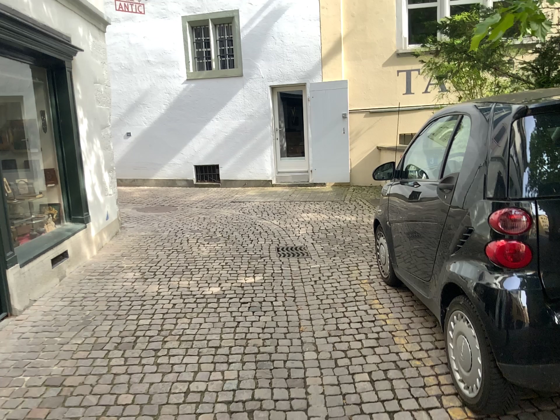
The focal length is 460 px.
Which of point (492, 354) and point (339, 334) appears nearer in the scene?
point (492, 354)

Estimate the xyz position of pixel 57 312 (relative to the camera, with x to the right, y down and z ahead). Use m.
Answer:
(-1.75, 0.82, 3.72)

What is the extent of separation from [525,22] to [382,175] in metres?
1.38

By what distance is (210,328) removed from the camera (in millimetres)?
3449

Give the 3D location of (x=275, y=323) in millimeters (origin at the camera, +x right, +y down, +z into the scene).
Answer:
(3, 859, 3514)

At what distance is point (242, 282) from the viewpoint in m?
4.54

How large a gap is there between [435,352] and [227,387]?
1.32 m

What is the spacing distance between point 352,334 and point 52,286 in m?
2.80

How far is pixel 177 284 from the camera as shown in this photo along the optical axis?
176 inches

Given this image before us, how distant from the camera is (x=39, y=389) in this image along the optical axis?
2631mm

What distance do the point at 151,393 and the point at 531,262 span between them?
2.05 m

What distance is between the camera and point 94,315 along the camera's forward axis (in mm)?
3691

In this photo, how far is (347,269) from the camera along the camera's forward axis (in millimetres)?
4852

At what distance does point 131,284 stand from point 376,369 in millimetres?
2632

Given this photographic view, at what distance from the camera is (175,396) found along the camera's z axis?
8.43ft

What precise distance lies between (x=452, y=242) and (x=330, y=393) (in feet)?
3.57

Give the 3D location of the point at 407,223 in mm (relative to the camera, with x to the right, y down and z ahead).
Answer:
(920, 90, 3246)

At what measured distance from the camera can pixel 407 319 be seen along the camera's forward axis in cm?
346

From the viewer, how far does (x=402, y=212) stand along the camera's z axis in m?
3.28
